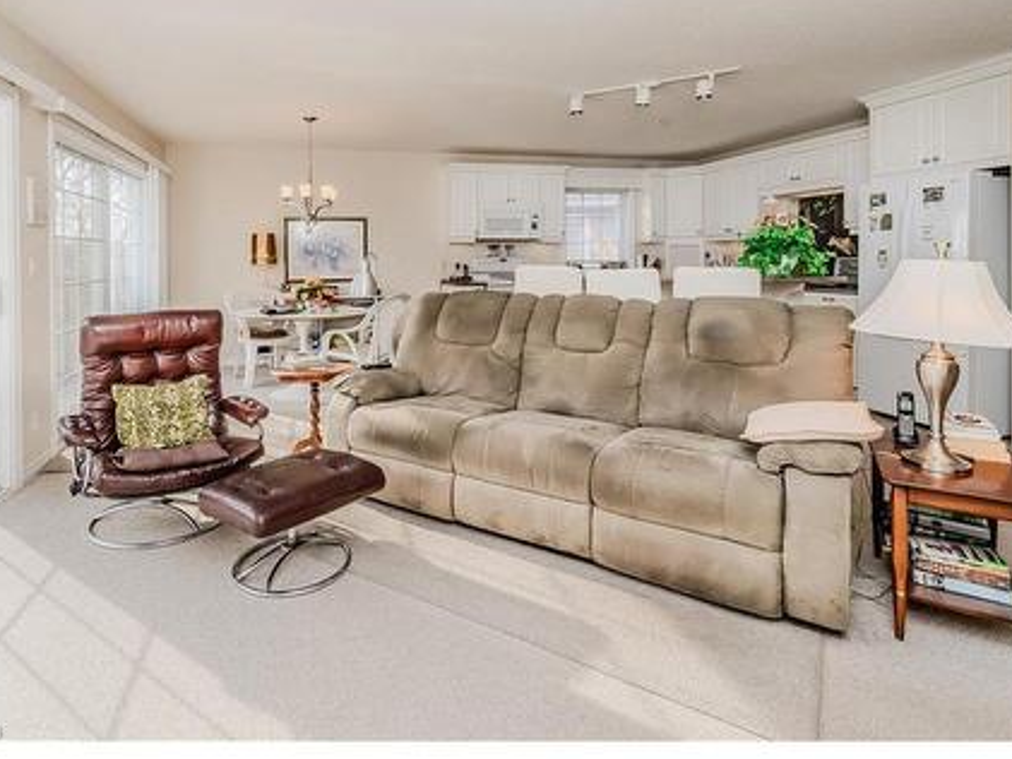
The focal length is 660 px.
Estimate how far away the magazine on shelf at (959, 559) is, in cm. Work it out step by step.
Endpoints: (911, 550), (1008, 566)
Physical size: about 32.9 cm
Size in pixels = sqrt((1008 - 911)^2 + (566 - 550)^2) = 98 px
Depth = focal length * physical size / size in pixels = 660 * 32.9 / 98 = 221.6 cm
